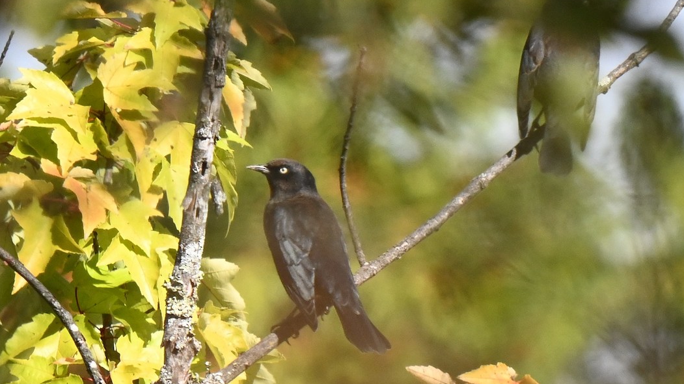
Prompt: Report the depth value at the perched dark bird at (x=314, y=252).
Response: 3.8 feet

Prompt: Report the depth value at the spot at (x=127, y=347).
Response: 2.7 feet

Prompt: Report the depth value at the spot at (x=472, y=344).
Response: 4.3 feet

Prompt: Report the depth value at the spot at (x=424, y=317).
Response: 4.4 feet

